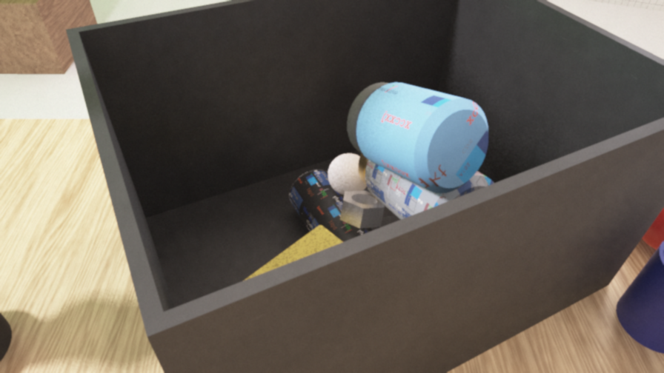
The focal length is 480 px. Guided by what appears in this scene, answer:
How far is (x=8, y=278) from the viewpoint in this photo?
475 mm

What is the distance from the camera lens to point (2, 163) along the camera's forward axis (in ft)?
1.962

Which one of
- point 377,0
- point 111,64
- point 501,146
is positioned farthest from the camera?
point 501,146

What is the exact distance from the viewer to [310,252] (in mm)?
419

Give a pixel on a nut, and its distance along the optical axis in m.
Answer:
(361, 212), 0.438 m

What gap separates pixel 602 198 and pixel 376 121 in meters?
0.163

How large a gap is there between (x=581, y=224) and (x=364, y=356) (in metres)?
0.178

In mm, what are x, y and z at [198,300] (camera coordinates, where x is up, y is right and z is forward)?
(-49, -57, 207)

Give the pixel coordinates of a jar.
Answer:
[419,134]

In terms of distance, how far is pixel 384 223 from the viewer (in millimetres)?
504

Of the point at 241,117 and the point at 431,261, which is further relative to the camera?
the point at 241,117

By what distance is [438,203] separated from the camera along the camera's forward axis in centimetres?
35.6

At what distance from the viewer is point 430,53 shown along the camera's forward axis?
577mm

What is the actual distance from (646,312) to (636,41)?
7.323ft

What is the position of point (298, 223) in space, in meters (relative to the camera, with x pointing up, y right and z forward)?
(-0.041, -0.037, 0.531)

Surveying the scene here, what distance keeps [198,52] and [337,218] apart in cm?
20.0

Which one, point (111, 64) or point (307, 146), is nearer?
point (111, 64)

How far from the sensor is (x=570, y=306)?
46.5cm

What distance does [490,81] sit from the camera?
21.02 inches

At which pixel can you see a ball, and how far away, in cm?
(345, 174), 47.0 cm
